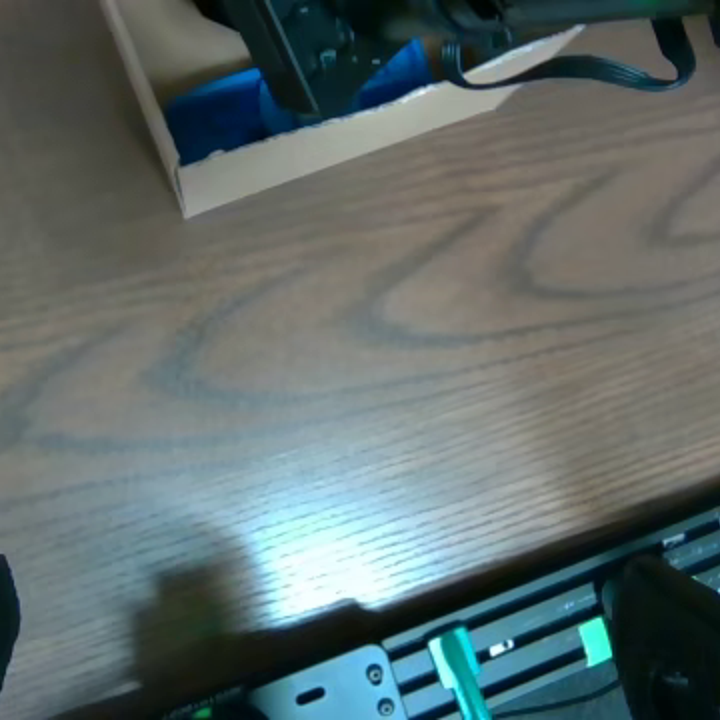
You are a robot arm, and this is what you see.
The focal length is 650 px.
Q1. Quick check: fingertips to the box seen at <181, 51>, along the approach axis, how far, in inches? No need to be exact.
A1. 13

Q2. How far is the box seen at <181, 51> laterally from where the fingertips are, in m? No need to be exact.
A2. left by 0.07

